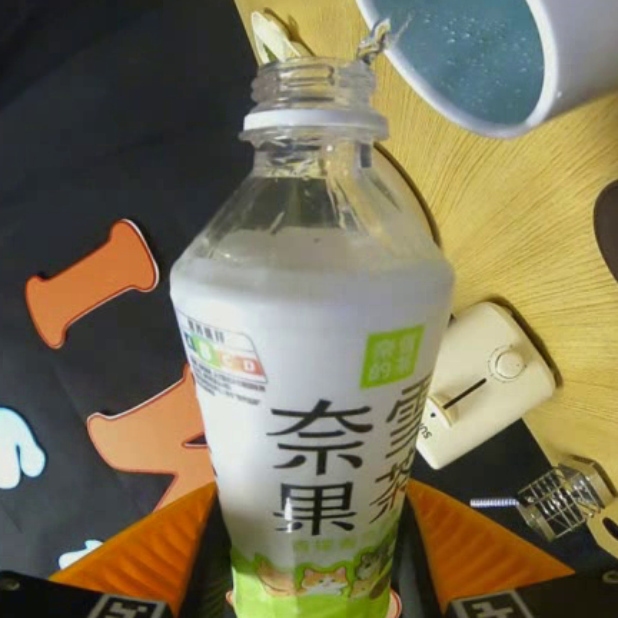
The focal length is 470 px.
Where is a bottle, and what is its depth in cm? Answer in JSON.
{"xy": [309, 282], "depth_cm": 7.8}
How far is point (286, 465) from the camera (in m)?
0.090
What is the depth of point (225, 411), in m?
0.091
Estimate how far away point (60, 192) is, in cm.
86.4
